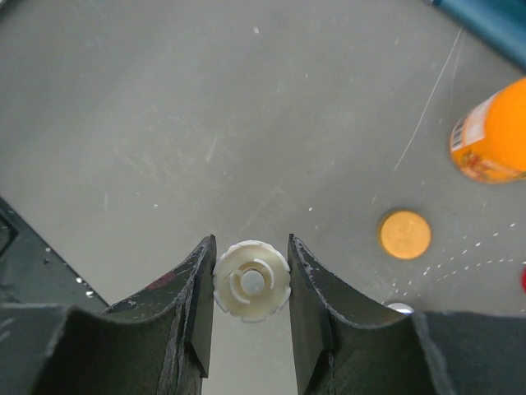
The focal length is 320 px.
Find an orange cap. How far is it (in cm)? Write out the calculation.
Position in the image: (404, 234)
Edges: (379, 228), (431, 241)
Apparent size = sqrt((431 - 379)^2 + (241 - 228)^2) = 54 px
True size: about 4.1 cm
Depth = focal length * true size / apparent size = 320 * 4.1 / 54 = 24.3 cm
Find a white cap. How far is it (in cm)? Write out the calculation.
Position in the image: (252, 281)
Edges: (252, 240), (252, 322)
Apparent size = 322 - 240 = 82 px
True size: about 3.1 cm
Depth = focal length * true size / apparent size = 320 * 3.1 / 82 = 12.1 cm
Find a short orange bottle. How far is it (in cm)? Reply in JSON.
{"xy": [492, 136], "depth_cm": 20.3}
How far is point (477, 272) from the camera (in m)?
0.26
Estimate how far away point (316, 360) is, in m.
0.08
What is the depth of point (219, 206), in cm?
29.1
